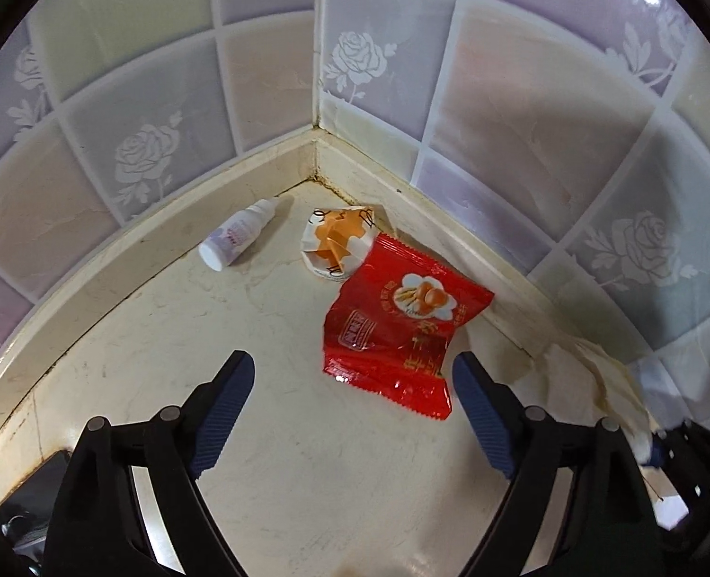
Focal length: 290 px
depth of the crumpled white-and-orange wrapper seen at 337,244 17.9 cm.
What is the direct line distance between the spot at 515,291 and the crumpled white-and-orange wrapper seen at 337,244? 11.6 cm.
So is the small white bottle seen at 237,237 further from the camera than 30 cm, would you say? No.
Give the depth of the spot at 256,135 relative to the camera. 17.2 cm.
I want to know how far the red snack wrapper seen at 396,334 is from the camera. 15.3 cm.
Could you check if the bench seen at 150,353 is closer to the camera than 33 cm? Yes.
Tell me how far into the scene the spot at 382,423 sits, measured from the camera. 15.7 cm.
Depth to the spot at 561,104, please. 8.6 cm.
